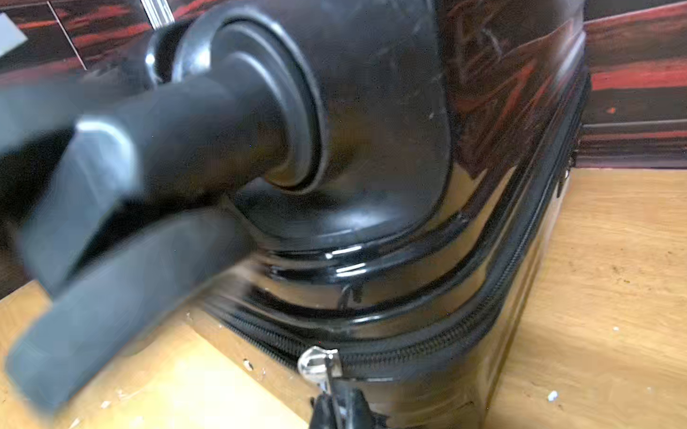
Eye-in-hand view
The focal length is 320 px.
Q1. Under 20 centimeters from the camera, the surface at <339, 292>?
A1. yes

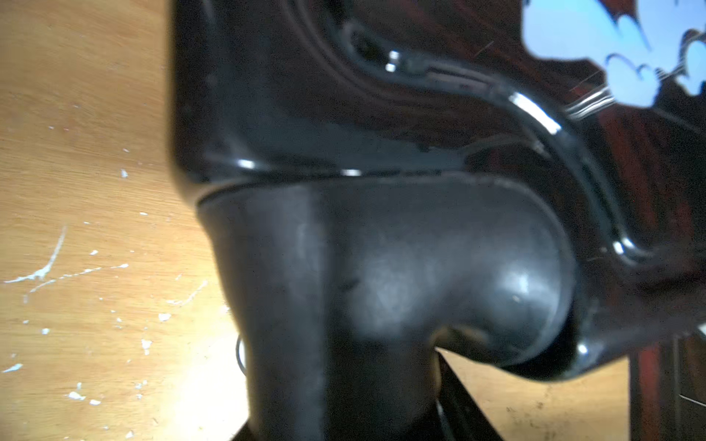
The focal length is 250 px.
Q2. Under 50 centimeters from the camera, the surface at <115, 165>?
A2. yes

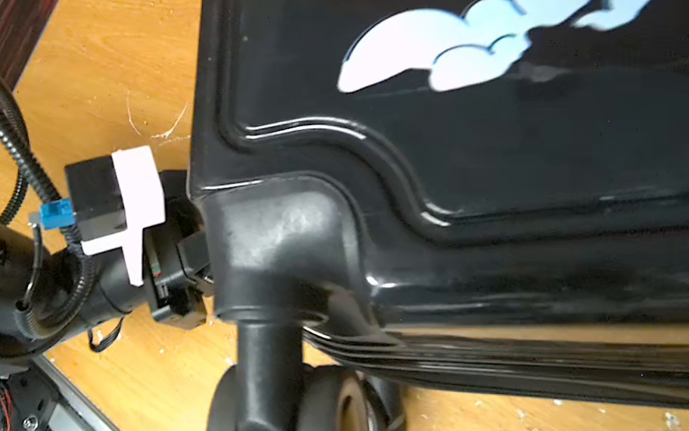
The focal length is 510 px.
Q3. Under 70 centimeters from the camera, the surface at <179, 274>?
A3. yes

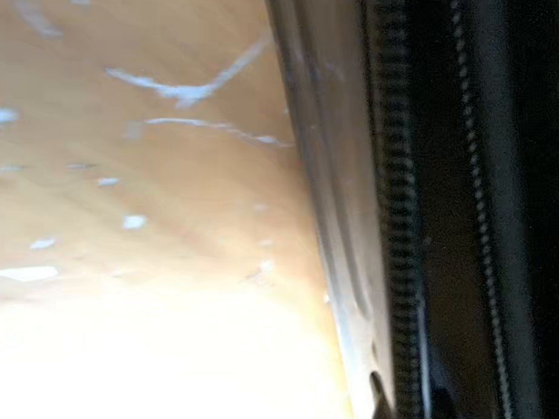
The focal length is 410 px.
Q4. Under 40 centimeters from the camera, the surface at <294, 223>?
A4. yes

